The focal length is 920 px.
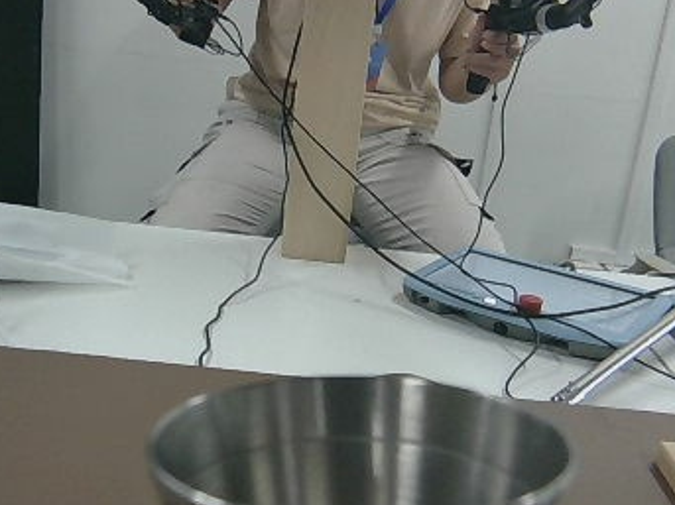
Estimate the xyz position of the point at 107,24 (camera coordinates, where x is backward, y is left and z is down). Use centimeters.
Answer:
(-243.7, 62.3, -61.8)

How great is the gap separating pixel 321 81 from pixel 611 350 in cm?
50.9

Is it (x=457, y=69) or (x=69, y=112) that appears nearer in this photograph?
(x=457, y=69)

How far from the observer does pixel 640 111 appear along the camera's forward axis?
2.627 metres

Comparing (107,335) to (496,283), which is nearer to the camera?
(107,335)

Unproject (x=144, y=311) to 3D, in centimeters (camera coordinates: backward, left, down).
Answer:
(-106.7, 22.7, 7.0)

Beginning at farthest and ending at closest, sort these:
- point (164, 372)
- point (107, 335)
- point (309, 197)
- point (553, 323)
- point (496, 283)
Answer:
point (309, 197), point (496, 283), point (553, 323), point (107, 335), point (164, 372)

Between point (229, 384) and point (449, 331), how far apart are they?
0.489 meters

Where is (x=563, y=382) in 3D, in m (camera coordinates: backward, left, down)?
(-1.010, -0.243, 0.140)

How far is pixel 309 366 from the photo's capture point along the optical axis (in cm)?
97.8

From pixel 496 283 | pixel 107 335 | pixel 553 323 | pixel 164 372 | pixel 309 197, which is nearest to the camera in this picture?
pixel 164 372

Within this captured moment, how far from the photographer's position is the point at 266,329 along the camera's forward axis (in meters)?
1.062

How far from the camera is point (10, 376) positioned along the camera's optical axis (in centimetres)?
65.4

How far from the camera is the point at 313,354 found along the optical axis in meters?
1.012

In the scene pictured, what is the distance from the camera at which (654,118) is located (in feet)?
8.633

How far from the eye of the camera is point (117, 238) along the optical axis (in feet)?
4.276

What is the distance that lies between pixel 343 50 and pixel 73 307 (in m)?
0.496

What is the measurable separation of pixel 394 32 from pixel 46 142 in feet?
4.123

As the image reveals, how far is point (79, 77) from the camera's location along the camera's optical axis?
2472 millimetres

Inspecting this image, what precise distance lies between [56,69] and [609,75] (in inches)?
59.98

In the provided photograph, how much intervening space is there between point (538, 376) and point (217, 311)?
37.6 cm

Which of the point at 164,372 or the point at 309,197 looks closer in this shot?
the point at 164,372

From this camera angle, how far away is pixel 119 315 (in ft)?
3.427
